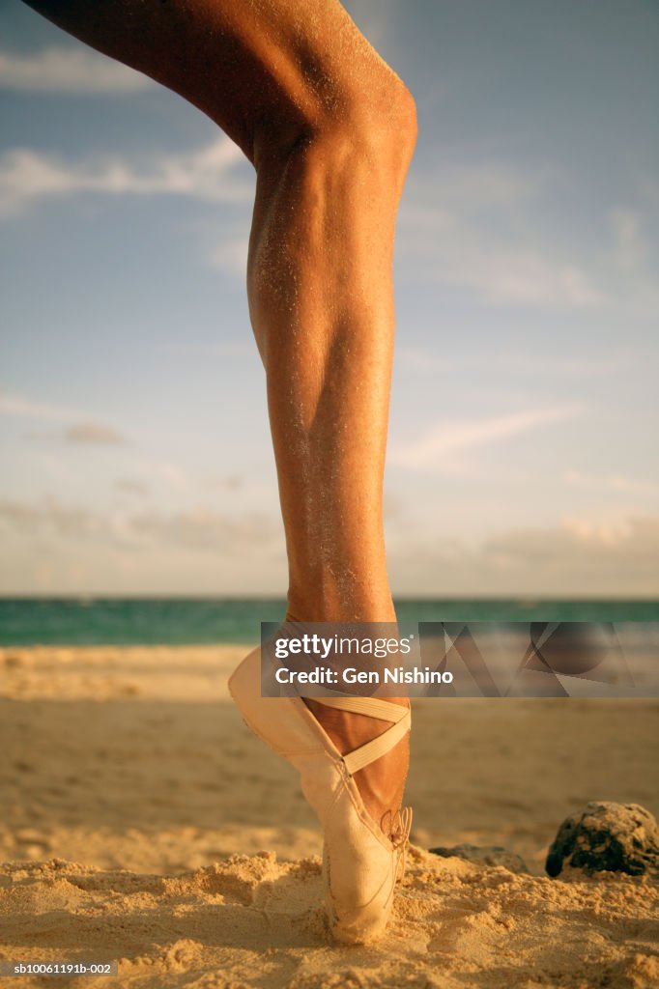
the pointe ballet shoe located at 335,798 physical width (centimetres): 8.0
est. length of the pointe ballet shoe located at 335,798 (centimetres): 19.8
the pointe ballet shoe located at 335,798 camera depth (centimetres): 63.7
